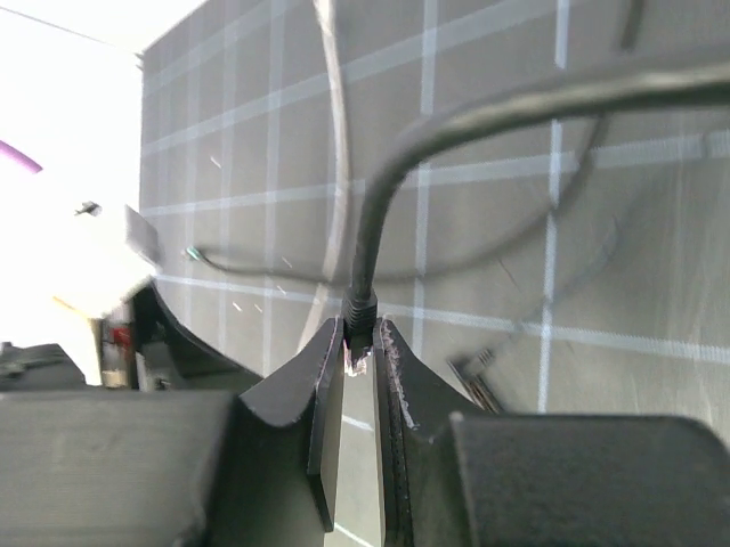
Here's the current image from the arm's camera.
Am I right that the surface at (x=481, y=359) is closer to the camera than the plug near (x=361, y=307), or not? no
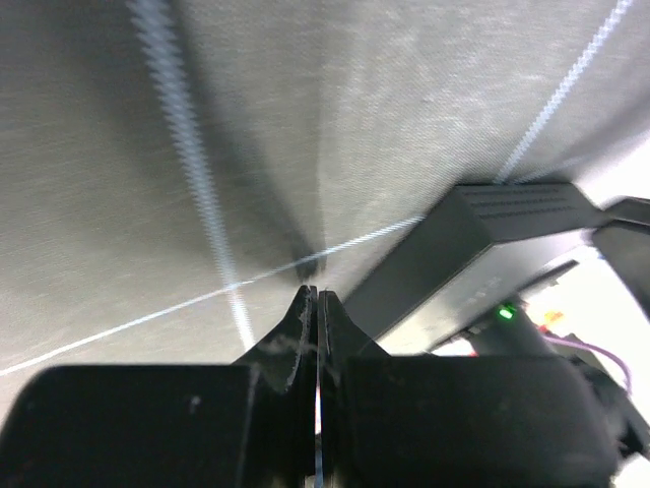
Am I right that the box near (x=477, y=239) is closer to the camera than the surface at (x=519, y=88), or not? no
